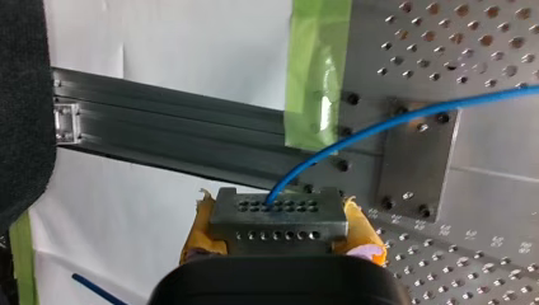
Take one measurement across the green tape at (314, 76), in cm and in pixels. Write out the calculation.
Real size ≈ 4.9 cm
Edges: (286, 71), (342, 76)
Size in the image = √((342 - 286)² + (76 - 71)²) = 56 px
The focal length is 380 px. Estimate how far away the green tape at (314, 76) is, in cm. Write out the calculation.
Distance from the camera = focal length × real size / size in the image = 380 × 4.9 / 56 = 33.3 cm
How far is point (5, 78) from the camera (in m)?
0.395
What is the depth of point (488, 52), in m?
0.283
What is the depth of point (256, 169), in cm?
38.5
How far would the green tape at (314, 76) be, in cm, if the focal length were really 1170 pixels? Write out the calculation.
Distance from the camera = focal length × real size / size in the image = 1170 × 4.9 / 56 = 102.4 cm
